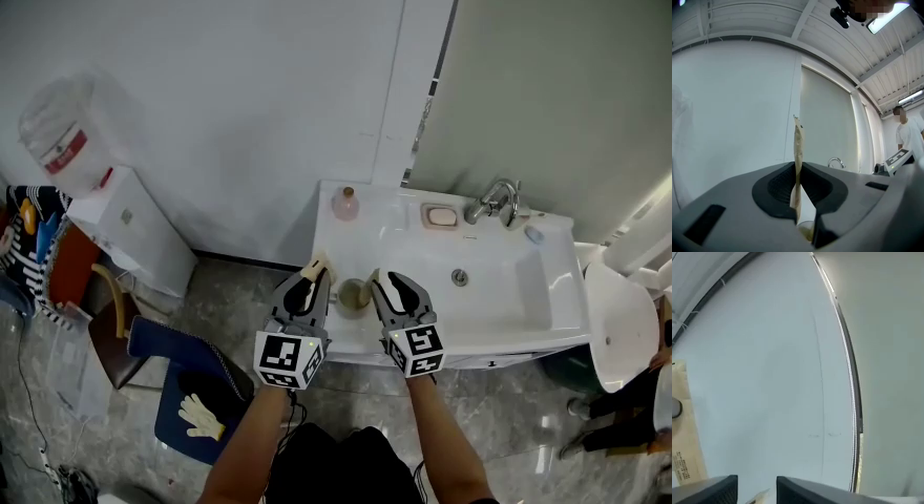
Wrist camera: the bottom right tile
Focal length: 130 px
How far back from the lens is the point at (757, 288)? No need to be exact. Tell me briefly.
Its depth is about 966 millimetres.

Any idea how far the point at (696, 398) is from the paper-wrapped toothbrush near (676, 419)? No need to be exact. Tell me briefly.
Roughly 1155 millimetres.

Where along the depth axis is the paper-wrapped toothbrush near (676, 419), counting from the camera? No need to be exact. Tell me briefly.
It's roughly 103 millimetres from the lens.

distance from the point at (847, 334) to the point at (703, 417)? No need to be exact. Tell me briefly.
Just about 1104 millimetres.

What's the z-distance of the point at (784, 337) from the camera? No need to be exact. Tell me briefly.
It's roughly 682 millimetres from the lens.

does the point at (694, 432) sit further than 300 millimetres away from the lens
No.

Measure the straight-line distance from the point at (850, 394) to the point at (757, 288). No need to be exact. Tell me briefly.
About 1022 millimetres, straight-line.

